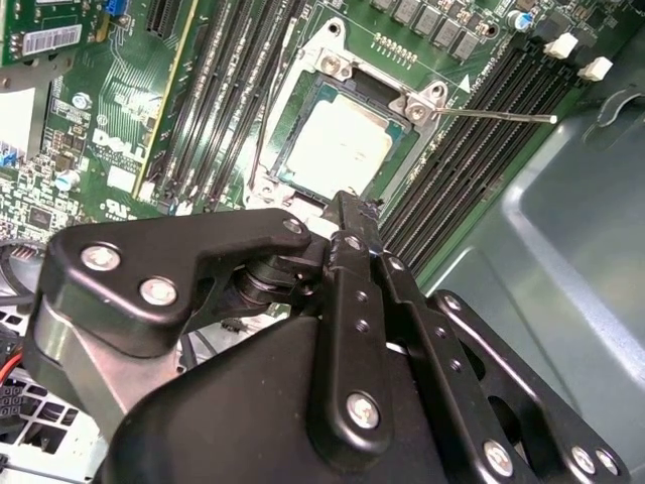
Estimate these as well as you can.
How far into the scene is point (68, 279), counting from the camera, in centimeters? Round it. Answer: 6 centimeters
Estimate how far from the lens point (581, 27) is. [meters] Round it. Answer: 0.17 meters
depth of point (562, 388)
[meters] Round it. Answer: 0.14 meters
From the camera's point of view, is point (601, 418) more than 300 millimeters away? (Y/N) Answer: N
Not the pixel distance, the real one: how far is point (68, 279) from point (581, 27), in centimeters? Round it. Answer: 21 centimeters
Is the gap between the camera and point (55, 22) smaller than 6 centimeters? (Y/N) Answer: N
